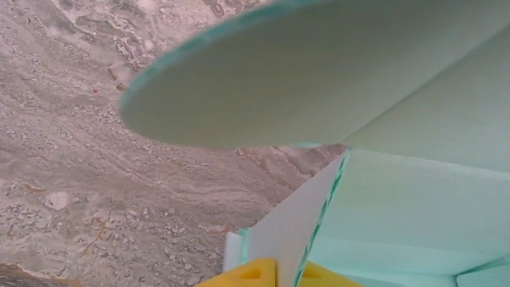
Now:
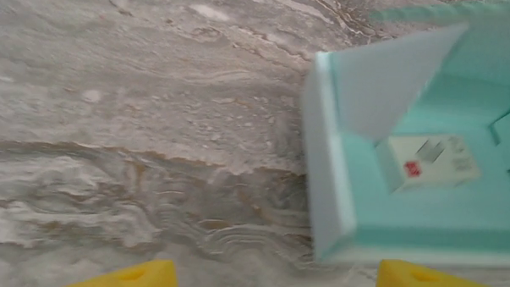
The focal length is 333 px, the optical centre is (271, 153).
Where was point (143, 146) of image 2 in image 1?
[102, 283]
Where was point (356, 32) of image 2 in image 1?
hidden
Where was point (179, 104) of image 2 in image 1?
[159, 227]
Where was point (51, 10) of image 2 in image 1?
[39, 74]
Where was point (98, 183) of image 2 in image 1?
out of view
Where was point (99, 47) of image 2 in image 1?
[82, 132]
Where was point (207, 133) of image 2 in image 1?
[184, 273]
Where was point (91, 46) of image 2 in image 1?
[74, 129]
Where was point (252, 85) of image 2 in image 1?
[249, 210]
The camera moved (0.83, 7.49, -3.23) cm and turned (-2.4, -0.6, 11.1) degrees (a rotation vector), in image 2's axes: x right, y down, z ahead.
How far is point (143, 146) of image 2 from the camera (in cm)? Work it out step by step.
Match in image 1: (102, 283)
Lens distortion: small
With the camera's turn undone = (102, 283) rotated by (2.4, 0.6, -11.1) degrees = (135, 296)
Disparity in y = 296 - 146 = 150 px
Pixels from centre = 296 - 153 = 143 px
Depth = (focal length * move down - pixels from centre * move ahead) / disparity = (333 * 7.49 - 143 * (-3.23)) / 150 = (2494.17 - (-461.89)) / 150 = 2956.06 / 150 = 19.7 cm
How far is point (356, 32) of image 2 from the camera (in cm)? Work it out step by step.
Match in image 1: hidden, so can't triangulate
Depth by eye ~ 27.8 cm
